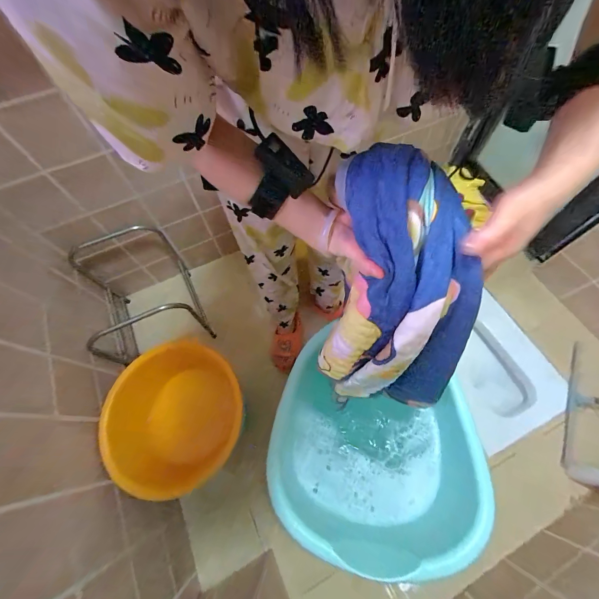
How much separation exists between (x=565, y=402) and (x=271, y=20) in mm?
1392

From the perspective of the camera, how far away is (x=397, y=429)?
2.458 feet

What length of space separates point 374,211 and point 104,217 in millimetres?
910

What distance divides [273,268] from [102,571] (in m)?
0.713

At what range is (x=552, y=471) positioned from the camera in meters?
0.907

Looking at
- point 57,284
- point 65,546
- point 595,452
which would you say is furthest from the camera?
point 595,452

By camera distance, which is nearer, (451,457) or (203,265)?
(451,457)

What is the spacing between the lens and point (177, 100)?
0.210m

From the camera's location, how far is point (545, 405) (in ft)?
3.331

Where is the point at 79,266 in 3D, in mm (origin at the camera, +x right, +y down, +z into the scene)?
(-718, -108, 913)

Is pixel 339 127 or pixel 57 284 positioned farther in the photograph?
pixel 57 284

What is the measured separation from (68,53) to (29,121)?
771mm

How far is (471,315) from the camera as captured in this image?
32.3 cm

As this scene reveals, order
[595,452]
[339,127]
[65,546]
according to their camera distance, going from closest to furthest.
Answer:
[339,127] < [65,546] < [595,452]

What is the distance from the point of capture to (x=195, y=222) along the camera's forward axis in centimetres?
106.5

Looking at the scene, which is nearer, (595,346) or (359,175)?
(359,175)

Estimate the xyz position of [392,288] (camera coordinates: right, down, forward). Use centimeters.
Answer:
(9.9, -1.2, 29.6)

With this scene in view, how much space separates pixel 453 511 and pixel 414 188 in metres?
0.735

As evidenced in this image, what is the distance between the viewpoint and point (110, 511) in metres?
0.609

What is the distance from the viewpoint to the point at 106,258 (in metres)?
0.998

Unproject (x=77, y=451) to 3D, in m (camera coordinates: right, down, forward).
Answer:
(-0.481, 0.329, 0.604)

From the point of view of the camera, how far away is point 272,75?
229mm

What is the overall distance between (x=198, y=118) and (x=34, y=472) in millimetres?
672
